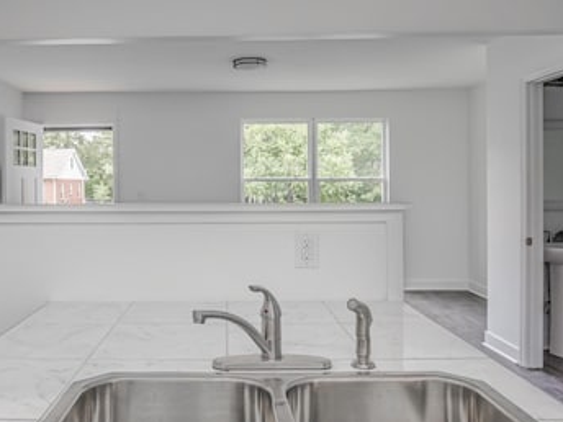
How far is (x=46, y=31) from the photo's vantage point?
2830 mm

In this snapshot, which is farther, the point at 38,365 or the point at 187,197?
the point at 187,197

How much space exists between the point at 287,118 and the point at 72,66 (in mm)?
2531

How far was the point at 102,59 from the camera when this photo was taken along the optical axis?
4510mm

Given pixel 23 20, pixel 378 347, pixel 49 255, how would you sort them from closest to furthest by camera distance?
pixel 378 347 < pixel 49 255 < pixel 23 20

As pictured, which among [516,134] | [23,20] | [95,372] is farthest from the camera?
[516,134]

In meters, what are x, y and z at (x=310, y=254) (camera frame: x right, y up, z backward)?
(0.09, -0.15, -2.06)

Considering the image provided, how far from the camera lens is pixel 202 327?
1550mm

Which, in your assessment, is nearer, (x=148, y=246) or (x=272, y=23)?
(x=148, y=246)

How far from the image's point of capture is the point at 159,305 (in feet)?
6.00

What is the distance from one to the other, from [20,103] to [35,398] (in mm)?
5734

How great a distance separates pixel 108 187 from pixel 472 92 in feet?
13.7

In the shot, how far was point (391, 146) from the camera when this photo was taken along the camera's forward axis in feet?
21.4

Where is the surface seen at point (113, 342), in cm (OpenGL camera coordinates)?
(-42, -33, -138)

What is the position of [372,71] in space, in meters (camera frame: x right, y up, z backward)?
(0.82, 1.30, -5.39)

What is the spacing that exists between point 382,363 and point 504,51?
3.42 m

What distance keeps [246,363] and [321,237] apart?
35.2 inches

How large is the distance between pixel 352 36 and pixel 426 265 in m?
4.05

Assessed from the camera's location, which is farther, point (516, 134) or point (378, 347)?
point (516, 134)

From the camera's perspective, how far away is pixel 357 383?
3.89ft

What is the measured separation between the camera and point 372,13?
2.98 metres

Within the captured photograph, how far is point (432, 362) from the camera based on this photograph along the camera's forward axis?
4.28 ft

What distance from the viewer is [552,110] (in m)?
4.71
